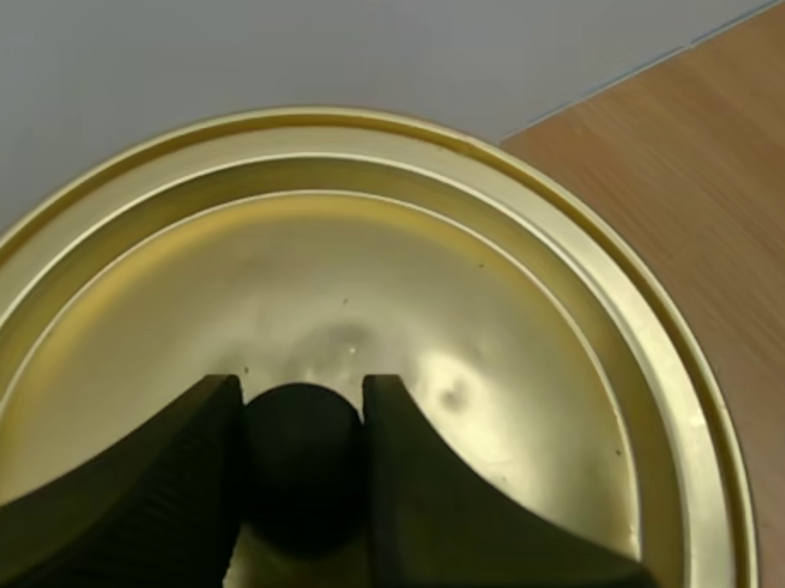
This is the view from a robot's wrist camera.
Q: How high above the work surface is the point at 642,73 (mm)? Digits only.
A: 0
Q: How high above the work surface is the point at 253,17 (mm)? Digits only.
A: 143
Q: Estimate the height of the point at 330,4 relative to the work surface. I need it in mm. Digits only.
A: 137
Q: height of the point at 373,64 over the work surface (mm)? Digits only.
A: 100
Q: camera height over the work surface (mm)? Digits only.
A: 283
